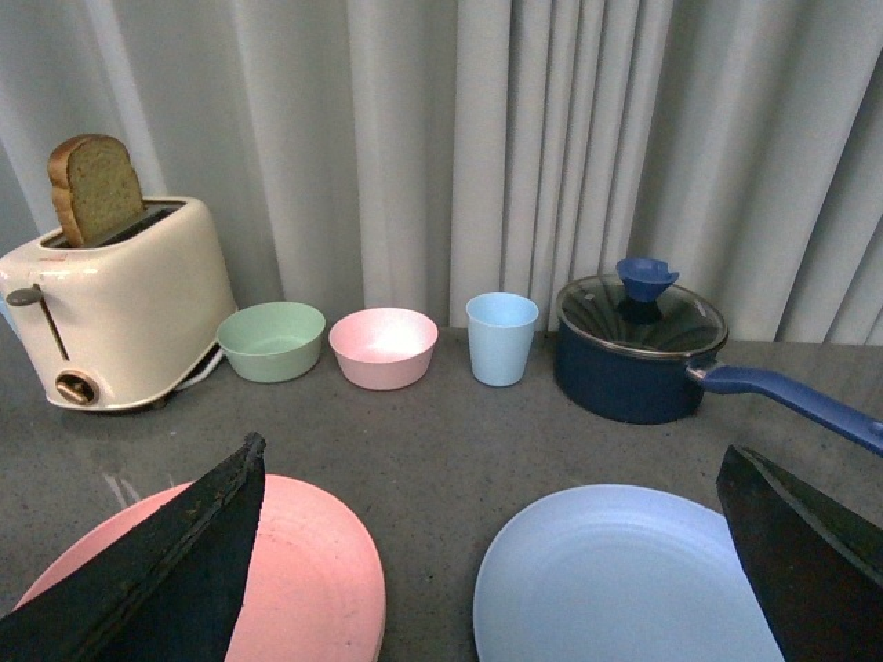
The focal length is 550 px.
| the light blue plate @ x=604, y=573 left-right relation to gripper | right |
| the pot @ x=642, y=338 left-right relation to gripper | right |
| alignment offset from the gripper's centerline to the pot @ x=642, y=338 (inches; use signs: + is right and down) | [7.0, 7.3] |
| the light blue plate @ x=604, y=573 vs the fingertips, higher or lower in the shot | lower |
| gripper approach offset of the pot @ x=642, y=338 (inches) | 14.4 |
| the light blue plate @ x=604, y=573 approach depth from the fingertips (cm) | 17.7 |
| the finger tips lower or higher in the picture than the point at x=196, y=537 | higher |
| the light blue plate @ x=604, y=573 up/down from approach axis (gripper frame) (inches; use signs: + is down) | 10.6 |
